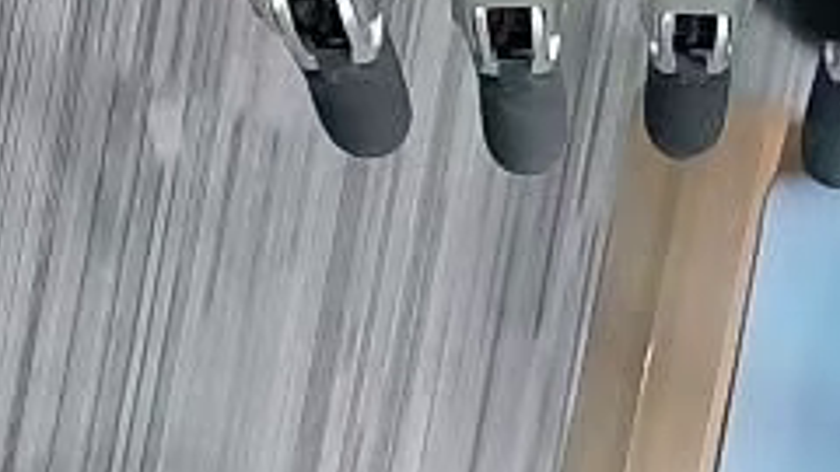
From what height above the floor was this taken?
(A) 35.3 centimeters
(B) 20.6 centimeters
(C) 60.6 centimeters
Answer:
(C)
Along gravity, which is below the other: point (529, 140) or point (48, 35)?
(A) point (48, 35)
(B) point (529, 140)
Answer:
(A)
